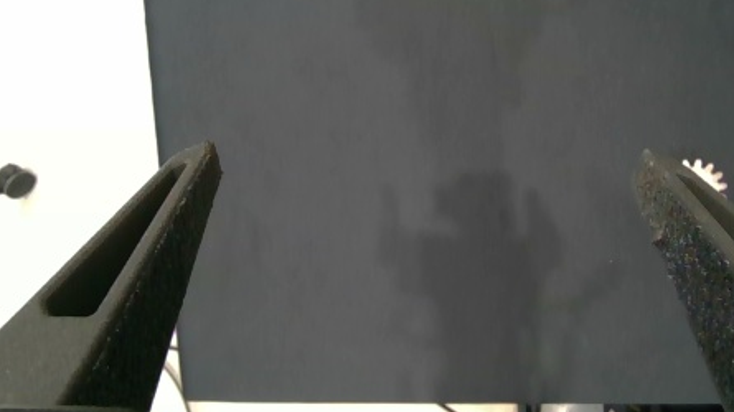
Operator: So how far away from us is point (358, 43) in this picture?
Robot: 41.3 cm
Operator: For this image, determine the depth of point (682, 394).
Robot: 38.8 cm
Operator: What distance is there between point (588, 243) and point (358, 43)?
Robot: 23.1 cm
Operator: How far is point (541, 386) to point (272, 355)?
Robot: 21.6 cm
Operator: What's nearer the camera in this picture, point (272, 355) or point (588, 243)?
Robot: point (588, 243)
